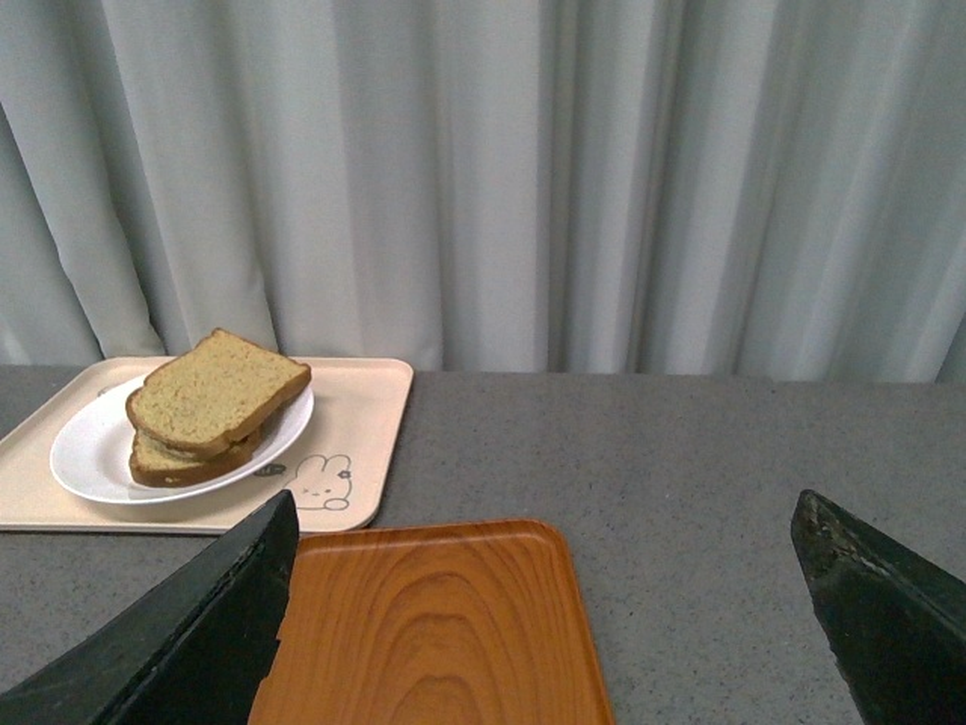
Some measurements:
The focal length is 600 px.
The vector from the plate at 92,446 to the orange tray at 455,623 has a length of 404 mm.
